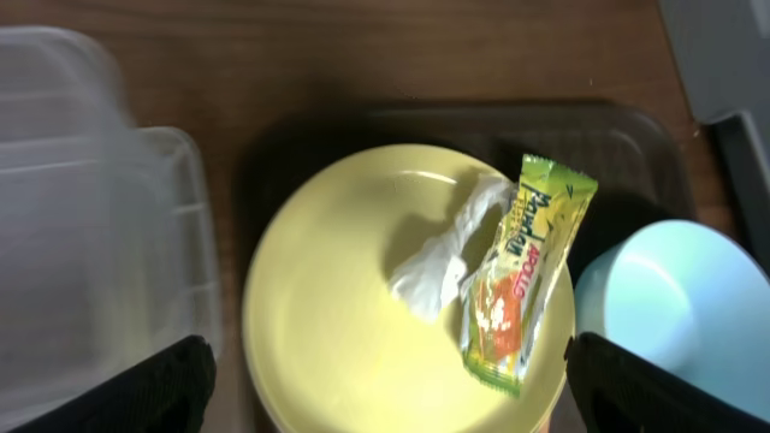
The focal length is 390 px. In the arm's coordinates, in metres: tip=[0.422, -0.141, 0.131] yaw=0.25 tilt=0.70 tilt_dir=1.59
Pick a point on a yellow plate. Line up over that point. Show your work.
Yellow plate: pixel (356, 368)
Spot straight below the gripper: (341, 325)
Error right in the image ≈ 0.010 m
Error up in the image ≈ -0.023 m
Image right, in the arm's axes = (cos(yaw), sin(yaw)) = (cos(0.25), sin(0.25)) = (0.969, 0.247)
Image up, in the arm's axes = (-sin(yaw), cos(yaw)) = (-0.247, 0.969)
Move = error right × image right + error up × image up = 0.010 × (0.969, 0.247) + (-0.023) × (-0.247, 0.969) = (0.015, -0.020) m
Target = tip + move = (0.422, -0.141) + (0.015, -0.020) = (0.437, -0.161) m
Distance to move = √(0.015² + (-0.020)²) = 0.025 m
Lined up before moving (within 0.02 m)? 0.025 ≥ 0.02, so no
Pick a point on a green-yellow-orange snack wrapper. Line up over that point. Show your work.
Green-yellow-orange snack wrapper: pixel (511, 283)
Spot straight below the gripper: (341, 325)
Error right in the image ≈ 0.096 m
Error up in the image ≈ 0.025 m
Image right, in the arm's axes = (cos(yaw), sin(yaw)) = (cos(0.25), sin(0.25)) = (0.969, 0.247)
Image up, in the arm's axes = (-sin(yaw), cos(yaw)) = (-0.247, 0.969)
Move = error right × image right + error up × image up = 0.096 × (0.969, 0.247) + 0.025 × (-0.247, 0.969) = (0.087, 0.048) m
Target = tip + move = (0.422, -0.141) + (0.087, 0.048) = (0.509, -0.093) m
Distance to move = √(0.087² + 0.048²) = 0.099 m
Lined up before moving (within 0.02 m)? 0.099 ≥ 0.02, so no
